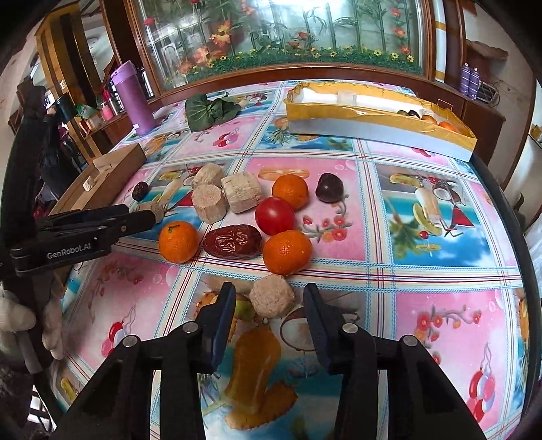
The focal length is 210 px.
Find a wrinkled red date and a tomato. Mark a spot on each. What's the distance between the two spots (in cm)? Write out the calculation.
Wrinkled red date: at (237, 242), depth ≈ 14.4 cm
Tomato: at (273, 214), depth ≈ 15.0 cm
Difference across the image ≈ 3.2 cm
Depth difference = 15.0 - 14.4 = 0.6 cm
Total distance = √(difference across the image² + depth difference²) = √(3.2² + 0.6²) = 3.3 cm
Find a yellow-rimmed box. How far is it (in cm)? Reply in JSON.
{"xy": [369, 115], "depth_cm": 20.2}
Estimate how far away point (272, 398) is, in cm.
9.4
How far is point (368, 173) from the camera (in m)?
0.20
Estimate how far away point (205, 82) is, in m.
1.02
